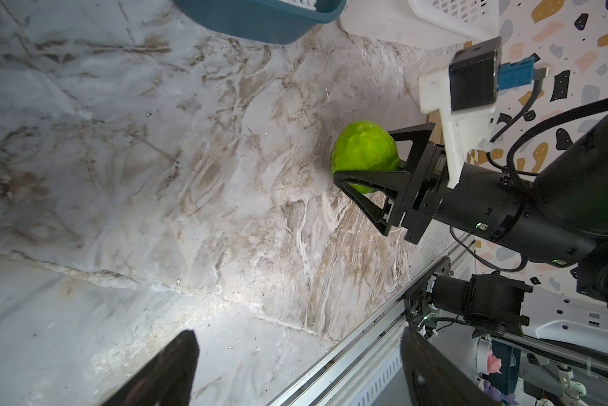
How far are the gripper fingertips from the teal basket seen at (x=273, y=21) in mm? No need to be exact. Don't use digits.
two hundred twenty millimetres
